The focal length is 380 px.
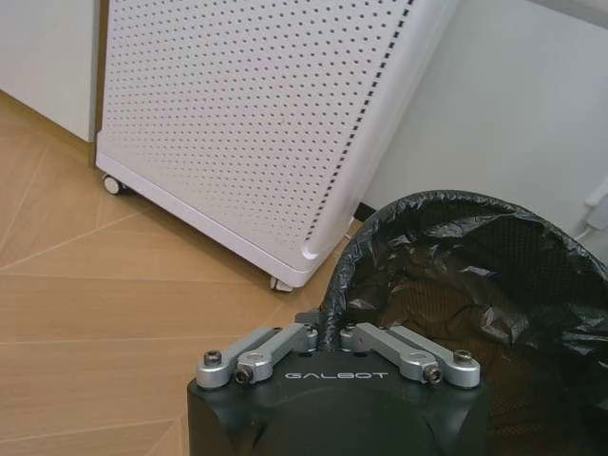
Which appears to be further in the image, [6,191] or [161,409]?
[6,191]

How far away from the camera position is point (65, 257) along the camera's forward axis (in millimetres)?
685

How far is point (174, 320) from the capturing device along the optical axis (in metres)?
0.657

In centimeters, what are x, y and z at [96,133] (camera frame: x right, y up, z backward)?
(-48.1, 22.8, -85.0)

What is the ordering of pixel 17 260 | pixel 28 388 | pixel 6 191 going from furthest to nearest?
pixel 6 191 → pixel 17 260 → pixel 28 388

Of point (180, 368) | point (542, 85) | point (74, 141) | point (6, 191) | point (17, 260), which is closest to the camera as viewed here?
point (180, 368)

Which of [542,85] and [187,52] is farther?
[542,85]

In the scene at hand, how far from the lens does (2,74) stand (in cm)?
91.8

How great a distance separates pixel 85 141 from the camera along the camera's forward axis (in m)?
0.944

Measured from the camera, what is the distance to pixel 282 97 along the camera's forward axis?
1.986 feet

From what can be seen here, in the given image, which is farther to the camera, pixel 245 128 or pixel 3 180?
pixel 3 180

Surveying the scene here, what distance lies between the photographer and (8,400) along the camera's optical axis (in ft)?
1.548

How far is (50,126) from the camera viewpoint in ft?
3.351

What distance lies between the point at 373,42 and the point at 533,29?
57.8 cm

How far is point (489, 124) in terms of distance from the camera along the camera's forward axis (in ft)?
3.158

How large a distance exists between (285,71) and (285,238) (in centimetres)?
29.1

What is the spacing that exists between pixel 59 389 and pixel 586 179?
1158mm

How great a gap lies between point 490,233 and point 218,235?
607mm

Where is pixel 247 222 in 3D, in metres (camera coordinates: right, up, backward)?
(-0.115, 0.020, -0.729)

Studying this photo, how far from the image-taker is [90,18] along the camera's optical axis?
29.18 inches

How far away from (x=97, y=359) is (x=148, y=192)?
1.247ft

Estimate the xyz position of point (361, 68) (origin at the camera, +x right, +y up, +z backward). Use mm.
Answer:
(80, 238, -540)

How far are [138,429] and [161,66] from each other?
0.601 meters
